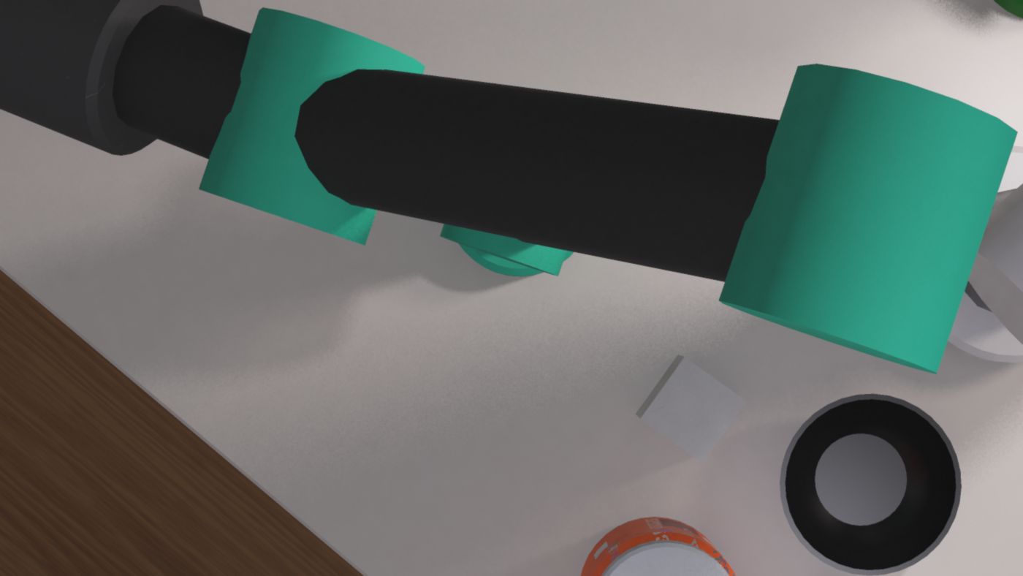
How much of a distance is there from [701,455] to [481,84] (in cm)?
46.7

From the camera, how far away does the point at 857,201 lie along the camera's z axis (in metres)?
0.494

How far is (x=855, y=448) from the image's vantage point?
108.2 centimetres

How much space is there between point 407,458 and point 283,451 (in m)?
0.071

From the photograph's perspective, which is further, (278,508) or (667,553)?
(278,508)

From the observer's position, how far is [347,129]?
2.092ft

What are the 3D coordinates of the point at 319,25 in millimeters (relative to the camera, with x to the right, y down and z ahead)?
(-66, -90, 656)

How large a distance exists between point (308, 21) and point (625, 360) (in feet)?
1.538

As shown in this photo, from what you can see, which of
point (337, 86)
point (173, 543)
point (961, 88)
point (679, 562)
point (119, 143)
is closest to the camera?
point (337, 86)

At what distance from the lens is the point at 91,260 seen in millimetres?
1086

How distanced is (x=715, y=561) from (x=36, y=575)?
1.078 meters

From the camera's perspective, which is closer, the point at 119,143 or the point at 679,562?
the point at 119,143

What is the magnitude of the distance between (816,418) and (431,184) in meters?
0.492

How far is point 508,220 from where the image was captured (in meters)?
0.596

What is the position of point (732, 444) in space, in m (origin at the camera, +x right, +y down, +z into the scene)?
(0.126, 0.089, 1.086)

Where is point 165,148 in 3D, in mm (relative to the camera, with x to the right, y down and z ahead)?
(-197, -80, 1086)

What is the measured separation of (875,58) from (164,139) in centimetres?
51.6

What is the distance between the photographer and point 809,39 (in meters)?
1.087

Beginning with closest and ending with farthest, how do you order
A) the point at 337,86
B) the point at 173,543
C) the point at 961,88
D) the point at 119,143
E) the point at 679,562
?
1. the point at 337,86
2. the point at 119,143
3. the point at 679,562
4. the point at 961,88
5. the point at 173,543

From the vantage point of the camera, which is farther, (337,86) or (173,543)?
(173,543)

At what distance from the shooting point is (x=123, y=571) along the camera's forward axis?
189.2cm

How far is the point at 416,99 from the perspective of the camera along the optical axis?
2.041ft

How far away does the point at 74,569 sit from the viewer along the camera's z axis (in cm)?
189.2
